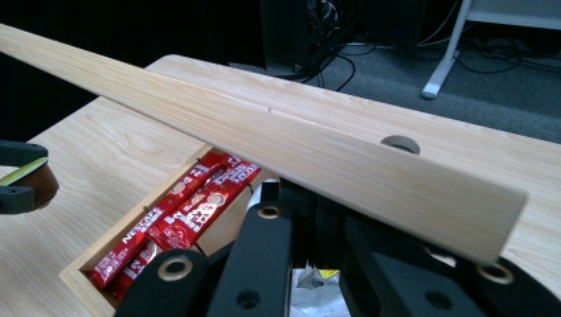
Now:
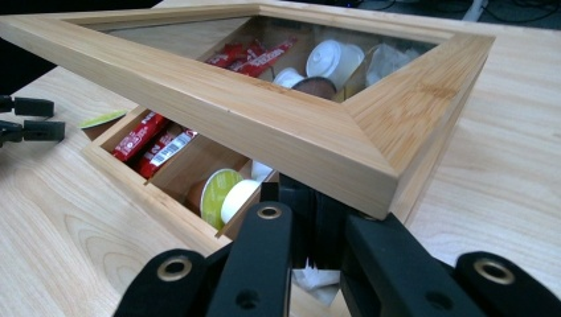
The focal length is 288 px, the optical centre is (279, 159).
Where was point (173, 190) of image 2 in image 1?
out of view
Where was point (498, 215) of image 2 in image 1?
out of view
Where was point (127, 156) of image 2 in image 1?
[106, 281]
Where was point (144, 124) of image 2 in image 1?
[125, 245]
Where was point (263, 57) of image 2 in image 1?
[243, 171]
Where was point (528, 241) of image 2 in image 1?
out of view
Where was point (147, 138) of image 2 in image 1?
[127, 259]
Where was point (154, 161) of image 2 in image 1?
hidden
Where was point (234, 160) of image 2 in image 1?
hidden
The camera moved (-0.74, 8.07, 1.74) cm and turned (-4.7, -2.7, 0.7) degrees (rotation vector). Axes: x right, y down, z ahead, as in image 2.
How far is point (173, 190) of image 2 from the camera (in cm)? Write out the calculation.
In image 1: out of view, so can't triangulate
Depth ≈ 20.6 cm
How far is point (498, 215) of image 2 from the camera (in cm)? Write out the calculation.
In image 1: out of view, so can't triangulate
Depth ≈ 21.2 cm
